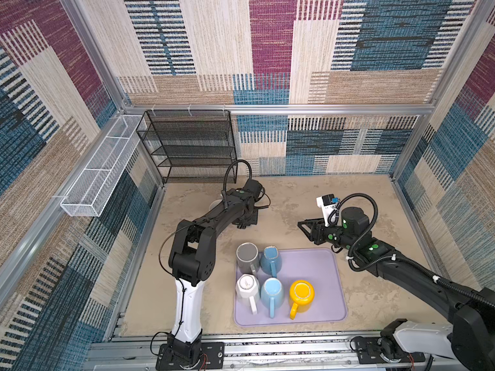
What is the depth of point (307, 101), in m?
0.971
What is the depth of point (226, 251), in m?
0.987
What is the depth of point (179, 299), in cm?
59.8
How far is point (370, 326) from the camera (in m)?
0.809
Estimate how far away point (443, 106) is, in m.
0.925
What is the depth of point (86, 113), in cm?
78.1
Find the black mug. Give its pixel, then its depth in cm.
(258, 195), 84.7 cm
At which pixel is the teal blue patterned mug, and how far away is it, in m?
(270, 262), 0.848 m
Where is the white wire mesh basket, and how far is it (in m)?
(93, 188), 0.733 m
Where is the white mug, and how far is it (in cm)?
(247, 289), 76.9 cm
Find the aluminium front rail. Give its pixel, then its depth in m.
(127, 360), 0.758 m
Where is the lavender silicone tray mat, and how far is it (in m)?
(309, 288), 0.783 m
